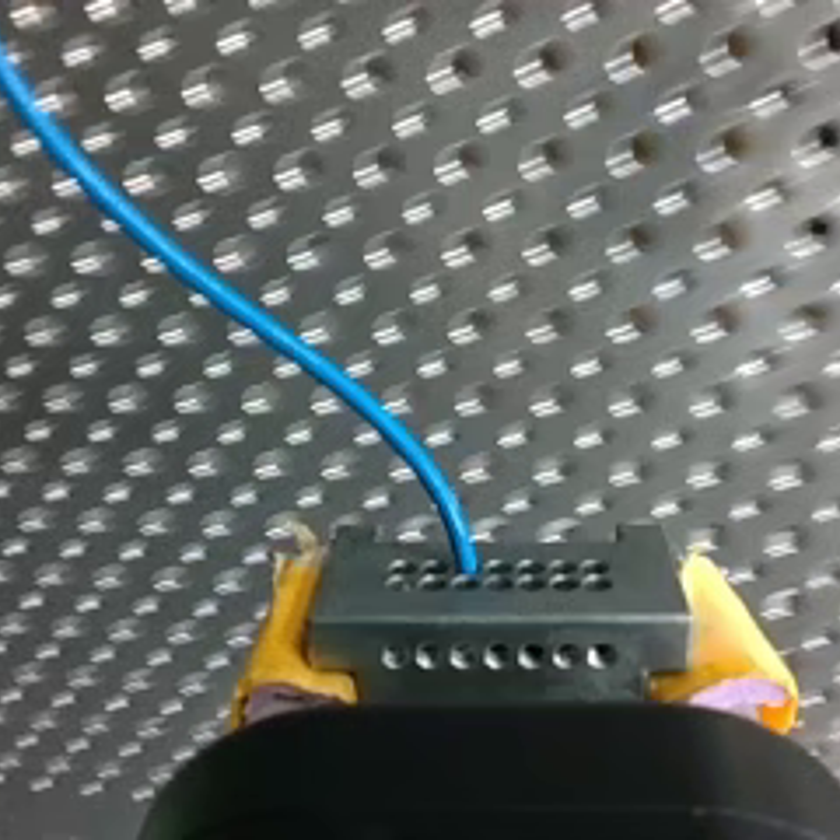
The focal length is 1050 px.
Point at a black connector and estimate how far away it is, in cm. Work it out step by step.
Pixel: (498, 628)
Edge pixels: (309, 614), (687, 614)
Size in pixels = 687 - 309 = 378 px
Real size ≈ 4.0 cm
Depth = focal length × real size / size in pixels = 1050 × 4.0 / 378 = 11.1 cm
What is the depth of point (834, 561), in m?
0.28
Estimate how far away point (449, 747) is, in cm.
8.0
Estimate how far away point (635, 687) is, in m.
0.11
